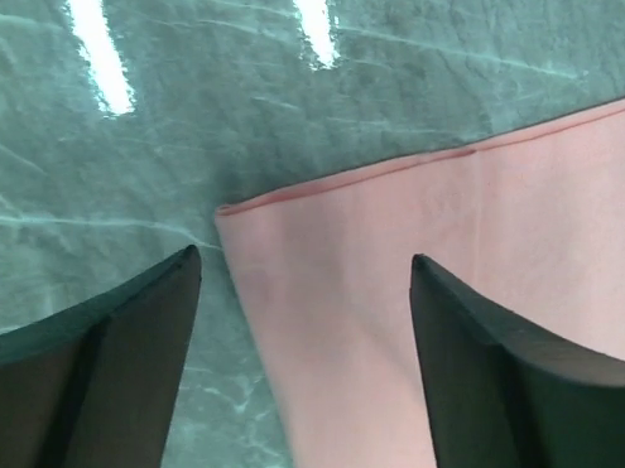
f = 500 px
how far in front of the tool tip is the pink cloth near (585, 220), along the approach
The pink cloth near (585, 220) is 7.6 centimetres ahead.
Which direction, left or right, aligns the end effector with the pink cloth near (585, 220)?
My answer: right.
